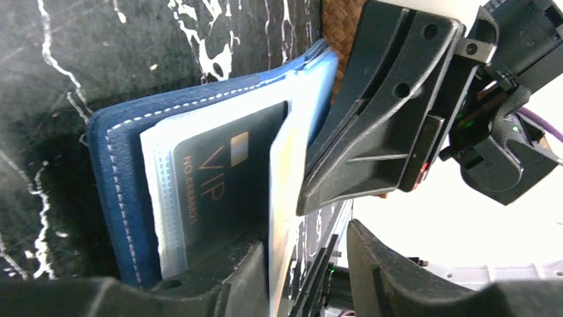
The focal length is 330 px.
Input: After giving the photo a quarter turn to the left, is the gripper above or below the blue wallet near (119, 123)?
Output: Above
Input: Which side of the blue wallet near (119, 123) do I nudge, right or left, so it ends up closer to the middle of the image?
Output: Left
